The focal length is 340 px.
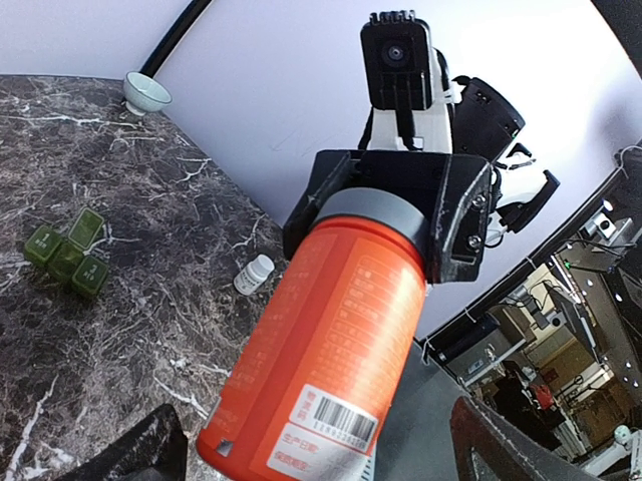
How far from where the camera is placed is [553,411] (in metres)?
2.706

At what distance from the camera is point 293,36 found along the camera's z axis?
2.231ft

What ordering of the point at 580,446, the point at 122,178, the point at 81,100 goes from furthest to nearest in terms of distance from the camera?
the point at 580,446 > the point at 81,100 > the point at 122,178

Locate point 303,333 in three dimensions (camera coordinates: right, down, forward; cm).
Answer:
(-0.3, 2.5, 9.1)

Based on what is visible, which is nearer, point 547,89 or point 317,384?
point 317,384

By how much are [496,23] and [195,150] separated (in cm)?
72.2

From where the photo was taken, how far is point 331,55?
67.8 centimetres

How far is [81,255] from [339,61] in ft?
2.074

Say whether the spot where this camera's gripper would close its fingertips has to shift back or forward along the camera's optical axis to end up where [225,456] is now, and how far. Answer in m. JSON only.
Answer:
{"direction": "back", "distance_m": 0.020}

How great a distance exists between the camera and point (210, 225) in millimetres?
545

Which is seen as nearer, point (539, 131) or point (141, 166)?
point (141, 166)

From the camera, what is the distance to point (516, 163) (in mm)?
411

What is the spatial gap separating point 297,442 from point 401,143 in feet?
0.534

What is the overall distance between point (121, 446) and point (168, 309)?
0.324m

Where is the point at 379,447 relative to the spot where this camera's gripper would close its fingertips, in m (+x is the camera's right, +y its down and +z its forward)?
(0.097, 0.252, 0.352)

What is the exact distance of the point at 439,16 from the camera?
0.600 m

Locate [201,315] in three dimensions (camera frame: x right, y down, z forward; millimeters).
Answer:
(-135, 88, 397)

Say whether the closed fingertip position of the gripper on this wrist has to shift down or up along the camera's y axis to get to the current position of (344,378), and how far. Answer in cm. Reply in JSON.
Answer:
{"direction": "up", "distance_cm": 1.9}

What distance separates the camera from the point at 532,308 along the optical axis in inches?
30.04

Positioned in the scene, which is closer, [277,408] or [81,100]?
[277,408]

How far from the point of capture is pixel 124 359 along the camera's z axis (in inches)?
10.98

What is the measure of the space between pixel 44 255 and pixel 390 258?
31.0cm

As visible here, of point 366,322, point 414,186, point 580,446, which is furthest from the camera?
point 580,446

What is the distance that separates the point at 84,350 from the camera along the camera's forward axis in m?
0.252

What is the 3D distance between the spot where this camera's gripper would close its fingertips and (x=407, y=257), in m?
0.059

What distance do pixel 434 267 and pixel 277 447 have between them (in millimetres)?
76

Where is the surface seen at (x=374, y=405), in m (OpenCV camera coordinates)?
(0.017, 0.045, 0.087)
